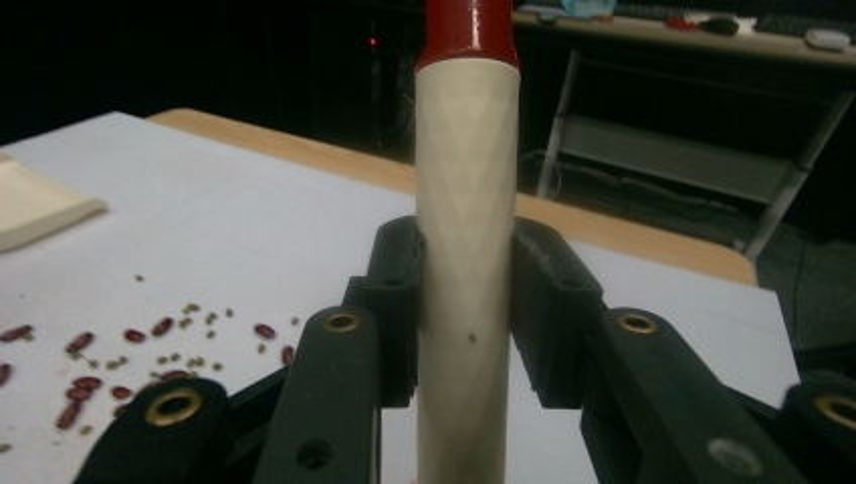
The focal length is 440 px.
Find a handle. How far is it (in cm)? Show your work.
Position in the image: (465, 251)
Edges: (426, 242), (509, 242)
Size in pixels = 509 − 426 = 83 px
Actual size ≈ 1.8 cm
Depth = focal length × actual size ÷ size in pixels = 440 × 1.8 ÷ 83 = 9.5 cm
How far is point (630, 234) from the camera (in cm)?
44.2
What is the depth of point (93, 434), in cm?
23.3
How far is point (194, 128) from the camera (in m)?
0.61
